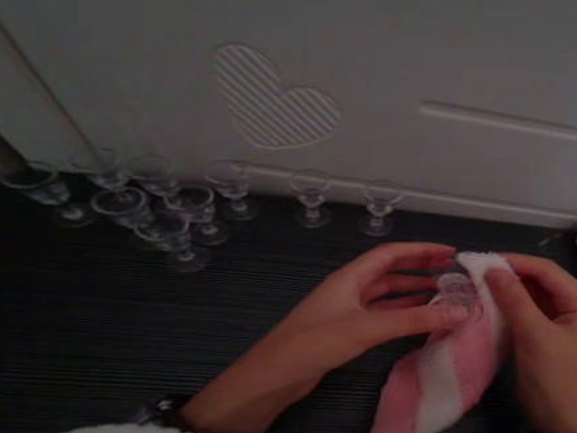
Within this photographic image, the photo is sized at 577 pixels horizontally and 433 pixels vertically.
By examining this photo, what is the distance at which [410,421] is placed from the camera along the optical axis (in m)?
0.225

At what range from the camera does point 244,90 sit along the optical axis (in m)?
0.303

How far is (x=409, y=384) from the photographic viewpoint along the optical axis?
242 mm

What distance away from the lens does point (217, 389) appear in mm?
201

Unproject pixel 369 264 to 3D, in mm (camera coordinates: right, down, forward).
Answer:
(44, 36, 233)

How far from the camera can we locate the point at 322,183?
1.106 ft

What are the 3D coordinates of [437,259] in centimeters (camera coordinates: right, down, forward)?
(9.1, 3.5, 25.0)

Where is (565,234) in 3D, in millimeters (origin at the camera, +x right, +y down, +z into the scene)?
(258, 19, 347)

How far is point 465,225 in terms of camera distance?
14.97 inches

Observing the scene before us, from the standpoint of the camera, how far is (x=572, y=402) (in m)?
0.178

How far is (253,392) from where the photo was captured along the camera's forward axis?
0.195 meters

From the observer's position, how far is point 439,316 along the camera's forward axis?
193mm
